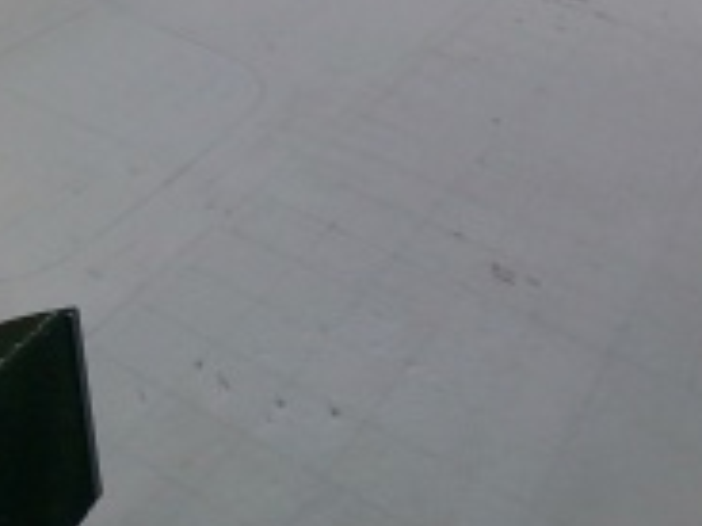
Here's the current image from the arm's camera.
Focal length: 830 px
Estimate how far from the lens the spot at pixel [452, 394] is. (Unit: cm) Round it. -> The depth is 22cm.
Which one's further back, the spot at pixel [562, 352] or the spot at pixel [509, 512]? -> The spot at pixel [562, 352] lies farther out.
Looking at this photo, would you say the spot at pixel [387, 135] is nearer to the camera than the spot at pixel [162, 489]? Reply YES or NO. -> NO
Which object lies further away from the lens, the spot at pixel [585, 1] or the spot at pixel [486, 455]? -> That's the spot at pixel [585, 1].
Judging from the image, how far is the spot at pixel [486, 455] from the spot at pixel [585, 1], in cm? Round it. -> I get 28cm.
